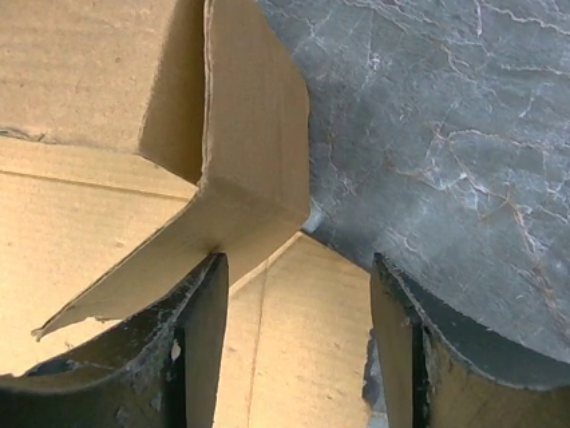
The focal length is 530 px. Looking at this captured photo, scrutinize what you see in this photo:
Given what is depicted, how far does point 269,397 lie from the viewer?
0.666 feet

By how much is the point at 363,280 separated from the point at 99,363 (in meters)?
0.12

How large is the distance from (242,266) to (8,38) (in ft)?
0.34

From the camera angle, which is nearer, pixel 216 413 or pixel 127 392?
pixel 127 392

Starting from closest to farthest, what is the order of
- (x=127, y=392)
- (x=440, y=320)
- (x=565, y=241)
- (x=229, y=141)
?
(x=127, y=392) < (x=440, y=320) < (x=229, y=141) < (x=565, y=241)

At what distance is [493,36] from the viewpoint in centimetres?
17.3

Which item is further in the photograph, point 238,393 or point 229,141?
point 238,393

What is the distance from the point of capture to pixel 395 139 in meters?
0.18

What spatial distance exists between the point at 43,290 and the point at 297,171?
130 mm

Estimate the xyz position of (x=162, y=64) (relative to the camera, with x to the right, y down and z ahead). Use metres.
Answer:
(-0.024, -0.029, 0.103)

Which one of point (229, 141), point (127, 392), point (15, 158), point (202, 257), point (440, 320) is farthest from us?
point (15, 158)

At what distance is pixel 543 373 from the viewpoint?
0.218 feet

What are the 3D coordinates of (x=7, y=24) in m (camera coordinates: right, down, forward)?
(-0.060, -0.041, 0.113)

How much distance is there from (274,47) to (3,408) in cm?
12.8

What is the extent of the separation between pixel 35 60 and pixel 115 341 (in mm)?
62

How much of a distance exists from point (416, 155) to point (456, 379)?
0.13m

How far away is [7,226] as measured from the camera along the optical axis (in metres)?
0.23

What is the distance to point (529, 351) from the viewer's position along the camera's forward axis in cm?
8.1

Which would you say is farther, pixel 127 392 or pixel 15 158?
pixel 15 158

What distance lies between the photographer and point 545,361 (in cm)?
7.4

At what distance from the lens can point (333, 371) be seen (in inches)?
7.68

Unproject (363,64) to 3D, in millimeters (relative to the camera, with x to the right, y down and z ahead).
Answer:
(28, -54, 186)

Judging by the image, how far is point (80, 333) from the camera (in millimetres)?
223
